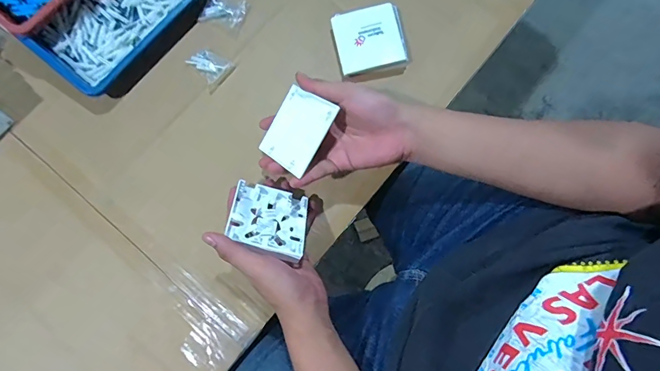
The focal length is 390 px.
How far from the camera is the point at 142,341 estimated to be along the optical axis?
0.47 m

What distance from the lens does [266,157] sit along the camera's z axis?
445 millimetres

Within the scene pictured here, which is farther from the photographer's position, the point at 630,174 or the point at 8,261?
the point at 8,261

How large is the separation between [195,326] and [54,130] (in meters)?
0.32

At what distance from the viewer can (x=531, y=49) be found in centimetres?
128.8

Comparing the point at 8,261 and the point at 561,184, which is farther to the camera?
the point at 8,261

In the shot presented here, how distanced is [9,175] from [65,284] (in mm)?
161

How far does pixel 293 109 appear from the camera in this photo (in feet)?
1.47

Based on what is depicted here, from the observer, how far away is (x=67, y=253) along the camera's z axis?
49.6 centimetres

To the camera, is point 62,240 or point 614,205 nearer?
point 614,205

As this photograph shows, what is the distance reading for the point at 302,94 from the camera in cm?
44.4

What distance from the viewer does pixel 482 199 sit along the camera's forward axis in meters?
0.46

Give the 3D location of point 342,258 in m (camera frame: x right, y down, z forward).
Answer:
(0.038, 0.221, 1.193)

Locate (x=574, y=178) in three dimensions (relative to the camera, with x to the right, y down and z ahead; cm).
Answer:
(23.7, -0.6, 38.2)

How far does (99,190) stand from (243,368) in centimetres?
28.9

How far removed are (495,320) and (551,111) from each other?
120.7 cm

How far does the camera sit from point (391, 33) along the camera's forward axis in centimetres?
51.6

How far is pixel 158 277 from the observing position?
0.48 metres

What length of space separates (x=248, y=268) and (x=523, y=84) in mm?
1238

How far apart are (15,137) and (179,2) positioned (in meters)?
0.28

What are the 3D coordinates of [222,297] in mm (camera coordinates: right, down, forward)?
(-130, 135, 474)

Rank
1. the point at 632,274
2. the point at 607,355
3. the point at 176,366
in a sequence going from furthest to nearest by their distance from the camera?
1. the point at 176,366
2. the point at 632,274
3. the point at 607,355

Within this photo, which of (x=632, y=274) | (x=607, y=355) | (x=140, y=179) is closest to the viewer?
(x=607, y=355)
